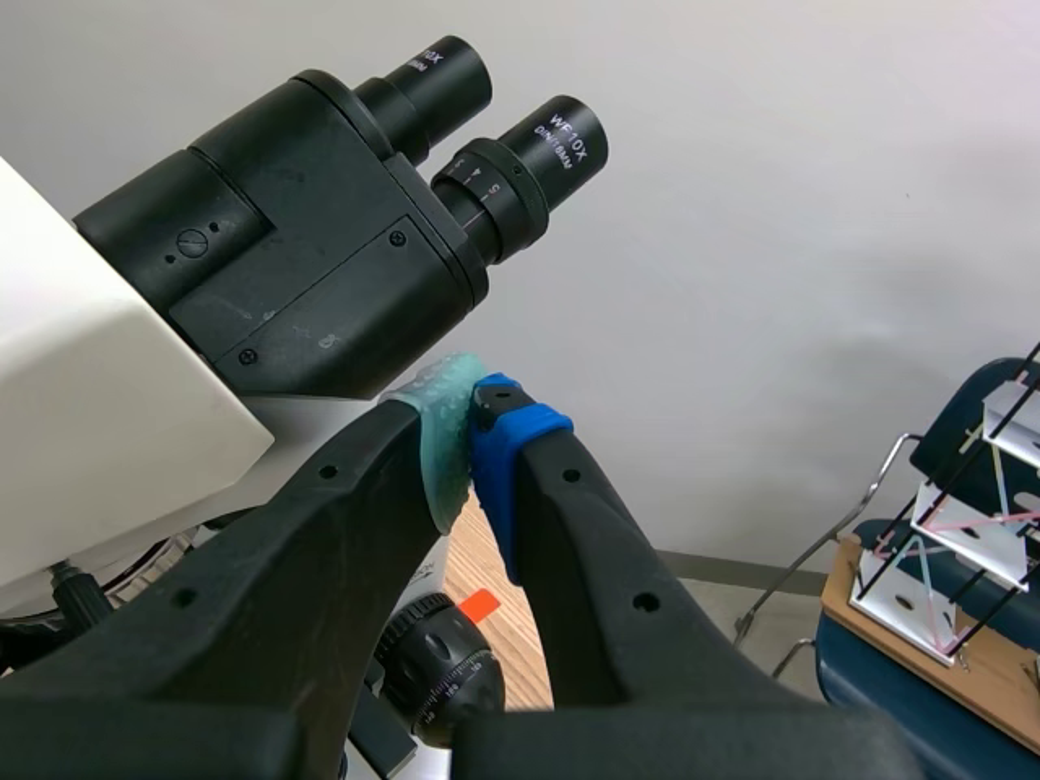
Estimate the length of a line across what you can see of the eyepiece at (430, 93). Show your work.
Actual size ~ 2.6 cm
Edge pixels: (408, 62), (455, 128)
Apparent size = sqrt((455 - 408)**2 + (128 - 62)**2) = 81 px
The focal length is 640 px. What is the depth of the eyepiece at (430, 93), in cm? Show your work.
Distance = focal length * actual size / apparent size = 640 * 2.6 / 81 = 20.5 cm
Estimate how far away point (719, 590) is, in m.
1.51
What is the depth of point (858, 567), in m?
1.06
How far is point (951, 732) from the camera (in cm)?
87.8
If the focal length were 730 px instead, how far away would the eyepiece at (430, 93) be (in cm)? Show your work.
Distance = focal length * actual size / apparent size = 730 * 2.6 / 81 = 23.4 cm
